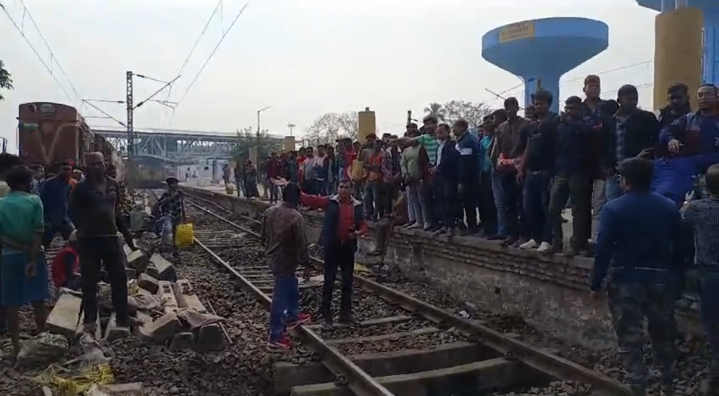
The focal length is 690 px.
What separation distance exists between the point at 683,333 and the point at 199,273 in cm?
914

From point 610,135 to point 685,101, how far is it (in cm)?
94

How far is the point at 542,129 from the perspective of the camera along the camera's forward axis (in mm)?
8071

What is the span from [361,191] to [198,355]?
783cm

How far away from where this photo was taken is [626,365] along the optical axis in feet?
17.4

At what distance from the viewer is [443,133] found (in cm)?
1058

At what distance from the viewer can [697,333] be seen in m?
6.26

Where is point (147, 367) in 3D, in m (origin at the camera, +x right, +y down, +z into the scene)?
(-2.05, 1.63, 6.67)

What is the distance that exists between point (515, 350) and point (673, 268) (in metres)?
2.22

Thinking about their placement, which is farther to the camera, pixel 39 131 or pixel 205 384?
pixel 39 131

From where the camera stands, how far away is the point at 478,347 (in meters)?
7.38

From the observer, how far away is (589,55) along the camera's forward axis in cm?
4060

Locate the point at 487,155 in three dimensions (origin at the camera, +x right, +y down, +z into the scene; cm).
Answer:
(186, -62, 1003)

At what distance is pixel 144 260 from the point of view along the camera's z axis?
11609 millimetres

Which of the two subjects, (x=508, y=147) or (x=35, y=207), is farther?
(x=508, y=147)

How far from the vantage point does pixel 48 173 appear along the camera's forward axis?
53.8ft

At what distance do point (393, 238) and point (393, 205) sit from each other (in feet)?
2.58

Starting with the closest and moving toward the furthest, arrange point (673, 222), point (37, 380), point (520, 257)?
point (673, 222) < point (37, 380) < point (520, 257)

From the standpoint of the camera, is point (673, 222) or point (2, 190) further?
point (2, 190)

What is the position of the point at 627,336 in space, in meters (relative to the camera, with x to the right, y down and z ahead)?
(2.04, 1.06, 5.28)

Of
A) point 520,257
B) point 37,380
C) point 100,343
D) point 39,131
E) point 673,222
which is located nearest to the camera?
point 673,222

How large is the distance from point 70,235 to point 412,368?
20.5 ft

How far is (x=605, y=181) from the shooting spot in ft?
25.7
